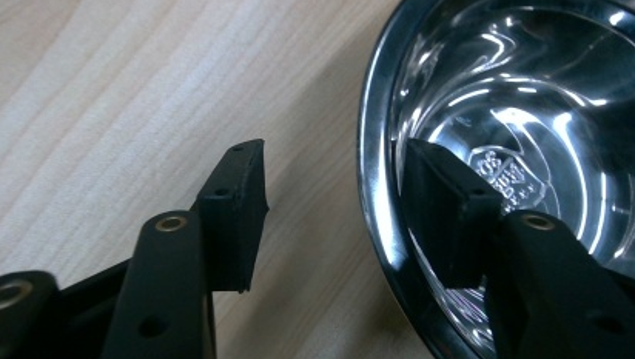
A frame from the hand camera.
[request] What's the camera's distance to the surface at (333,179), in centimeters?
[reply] 12.2 centimeters
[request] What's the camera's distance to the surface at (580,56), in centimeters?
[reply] 10.7 centimeters
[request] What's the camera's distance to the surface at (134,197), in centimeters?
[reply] 11.2 centimeters
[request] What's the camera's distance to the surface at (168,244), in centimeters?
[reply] 6.6 centimeters
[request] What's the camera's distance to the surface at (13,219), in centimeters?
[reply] 10.5 centimeters
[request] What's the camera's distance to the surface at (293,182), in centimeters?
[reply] 12.0 centimeters
